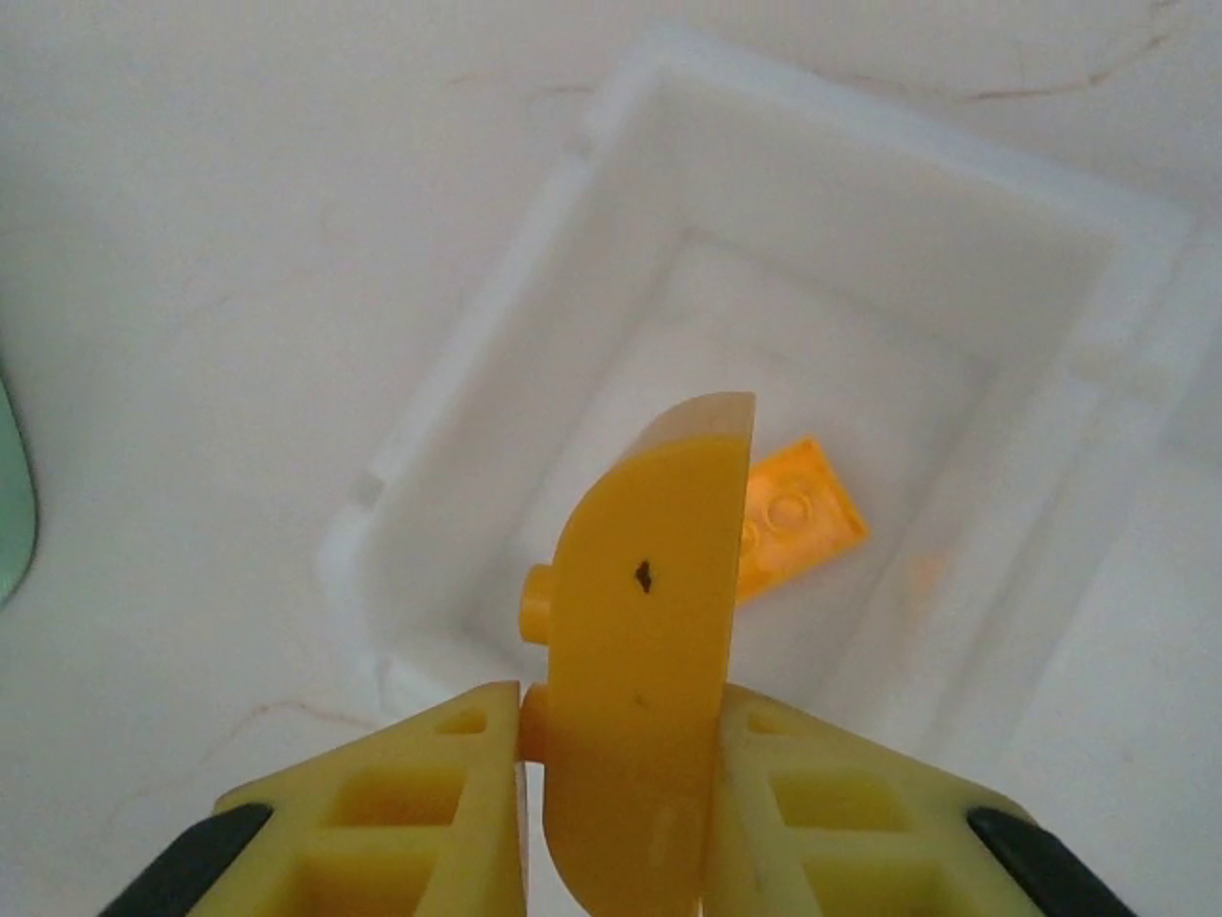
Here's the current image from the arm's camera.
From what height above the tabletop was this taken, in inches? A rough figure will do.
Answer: Around 9 in.
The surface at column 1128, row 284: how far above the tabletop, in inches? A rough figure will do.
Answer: Around 3 in.
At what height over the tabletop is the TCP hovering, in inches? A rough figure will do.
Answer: Around 5 in.
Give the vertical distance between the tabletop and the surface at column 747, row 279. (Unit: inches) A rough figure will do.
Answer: Around 0 in.
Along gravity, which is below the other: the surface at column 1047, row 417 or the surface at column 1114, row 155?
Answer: The surface at column 1114, row 155.
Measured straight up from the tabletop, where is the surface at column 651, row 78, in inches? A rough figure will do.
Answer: Around 3 in.
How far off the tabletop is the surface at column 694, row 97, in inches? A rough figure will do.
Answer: Around 3 in.
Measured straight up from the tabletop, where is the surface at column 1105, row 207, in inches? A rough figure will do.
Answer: Around 3 in.
